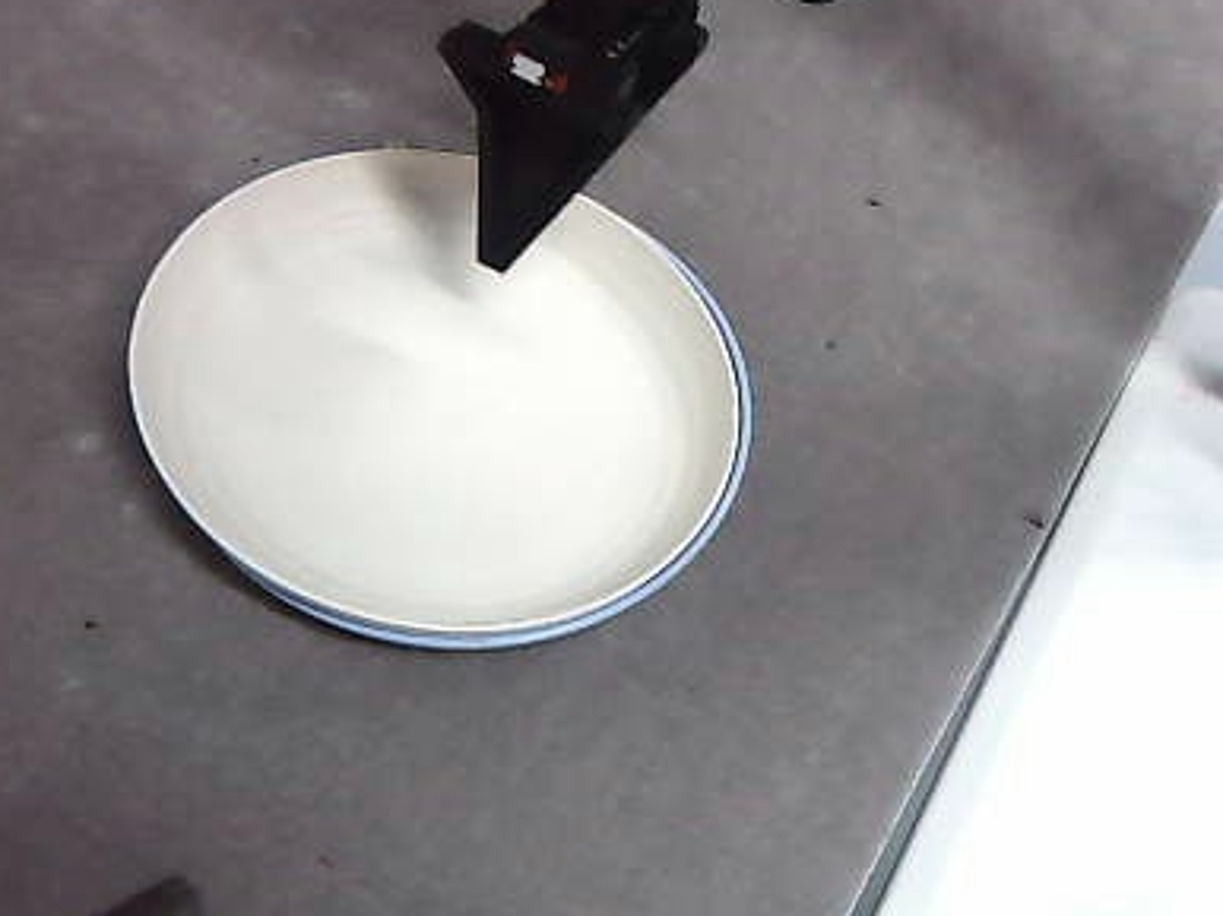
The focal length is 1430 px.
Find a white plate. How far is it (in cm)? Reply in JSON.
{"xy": [454, 454], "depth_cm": 50.8}
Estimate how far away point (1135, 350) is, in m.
0.599
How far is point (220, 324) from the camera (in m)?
0.507
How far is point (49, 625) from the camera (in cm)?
45.7
